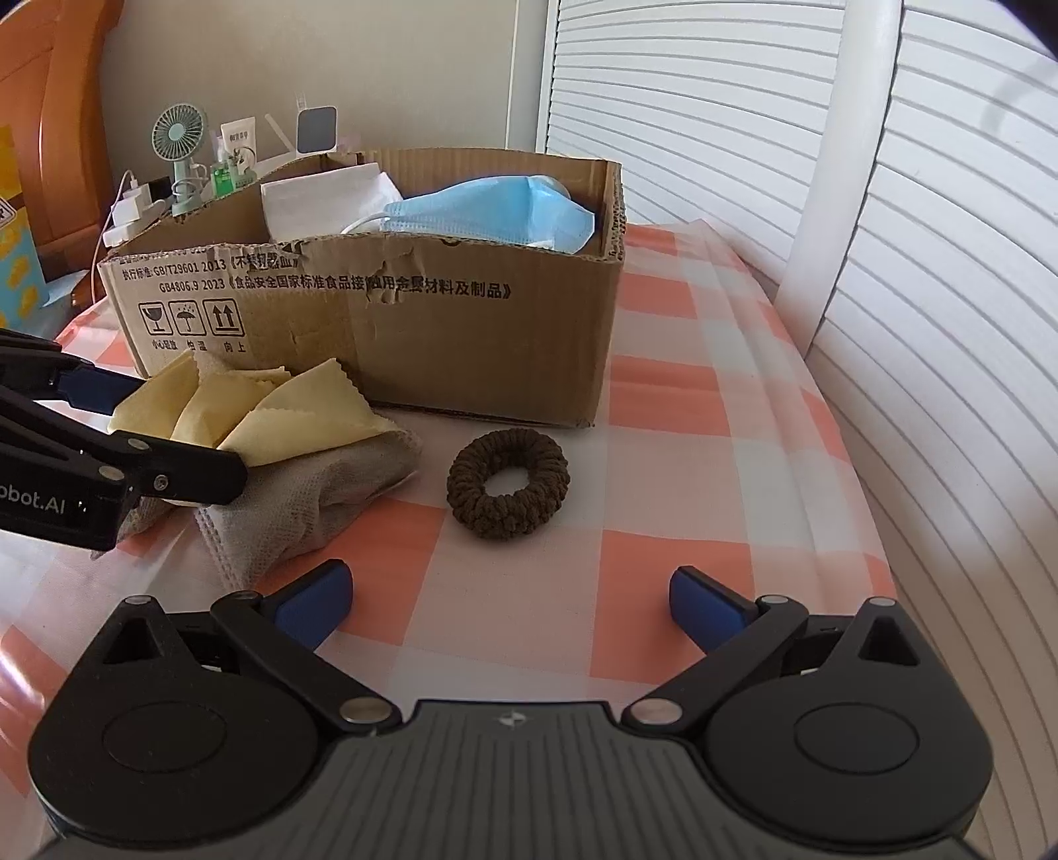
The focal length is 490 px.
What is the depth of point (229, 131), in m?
0.519
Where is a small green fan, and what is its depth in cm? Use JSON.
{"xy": [178, 135], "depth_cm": 54.0}
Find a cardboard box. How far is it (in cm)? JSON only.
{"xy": [431, 321], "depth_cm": 17.6}
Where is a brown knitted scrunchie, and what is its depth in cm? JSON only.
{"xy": [501, 518], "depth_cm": 16.1}
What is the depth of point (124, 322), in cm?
19.4
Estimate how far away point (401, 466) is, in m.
0.177
